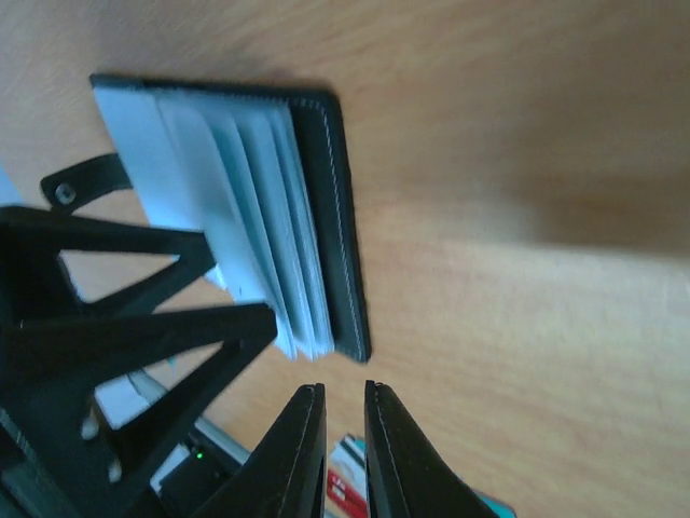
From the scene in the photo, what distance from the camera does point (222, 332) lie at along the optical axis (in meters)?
0.133

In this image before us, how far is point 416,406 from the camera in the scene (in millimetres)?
164

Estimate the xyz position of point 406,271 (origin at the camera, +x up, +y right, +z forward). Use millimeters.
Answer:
(-5, 20, 129)

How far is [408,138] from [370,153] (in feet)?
0.045

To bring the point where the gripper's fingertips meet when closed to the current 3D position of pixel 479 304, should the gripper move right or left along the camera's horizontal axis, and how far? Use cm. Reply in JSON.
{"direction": "right", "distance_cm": 3.7}

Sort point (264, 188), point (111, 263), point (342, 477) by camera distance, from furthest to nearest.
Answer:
point (111, 263) > point (342, 477) > point (264, 188)

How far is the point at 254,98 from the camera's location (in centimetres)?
12.8

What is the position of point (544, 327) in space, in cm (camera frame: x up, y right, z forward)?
(-1.8, 5.1, 10.5)

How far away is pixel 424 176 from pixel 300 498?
0.251ft

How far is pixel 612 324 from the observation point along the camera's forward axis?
0.303 ft

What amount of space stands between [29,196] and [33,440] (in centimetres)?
52.5

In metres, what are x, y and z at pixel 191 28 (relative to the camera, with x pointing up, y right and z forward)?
(0.074, -0.049, 0.138)

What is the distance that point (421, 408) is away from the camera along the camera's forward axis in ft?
0.534

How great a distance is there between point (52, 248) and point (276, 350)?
0.385ft

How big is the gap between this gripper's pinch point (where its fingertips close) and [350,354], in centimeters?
7.3

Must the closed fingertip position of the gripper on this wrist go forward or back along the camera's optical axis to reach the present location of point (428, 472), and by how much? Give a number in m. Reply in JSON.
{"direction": "back", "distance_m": 0.037}

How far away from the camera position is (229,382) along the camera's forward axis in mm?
144

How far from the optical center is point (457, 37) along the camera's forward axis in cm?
8.3

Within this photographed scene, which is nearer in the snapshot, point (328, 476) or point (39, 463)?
point (39, 463)

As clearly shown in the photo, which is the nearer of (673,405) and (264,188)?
(673,405)

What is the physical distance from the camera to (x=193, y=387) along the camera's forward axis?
0.454 feet

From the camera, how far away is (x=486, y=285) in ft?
0.364

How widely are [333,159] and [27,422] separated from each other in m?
0.097

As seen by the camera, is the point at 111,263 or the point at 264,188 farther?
the point at 111,263

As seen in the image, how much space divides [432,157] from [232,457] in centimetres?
45.1

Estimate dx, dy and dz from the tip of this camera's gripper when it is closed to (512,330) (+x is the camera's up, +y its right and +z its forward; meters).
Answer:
(0.014, 0.045, 0.017)

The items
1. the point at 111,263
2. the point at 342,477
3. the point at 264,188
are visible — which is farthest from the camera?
the point at 111,263
